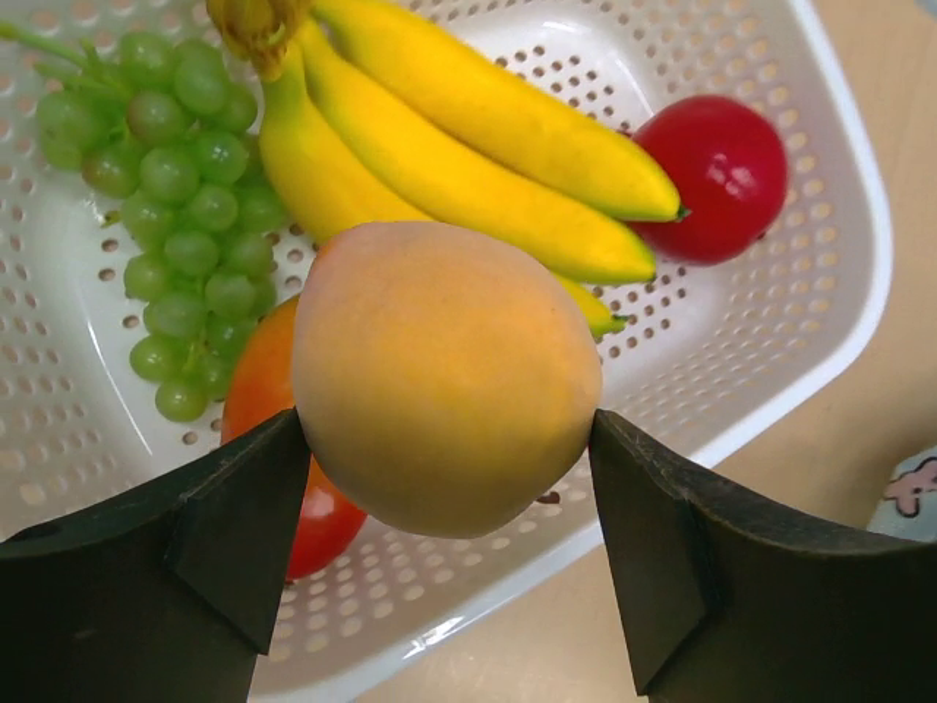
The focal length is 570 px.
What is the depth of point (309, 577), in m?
0.220
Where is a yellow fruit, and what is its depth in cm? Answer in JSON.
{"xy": [447, 372], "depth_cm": 11.0}
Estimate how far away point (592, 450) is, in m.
0.147
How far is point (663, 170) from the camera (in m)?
0.251
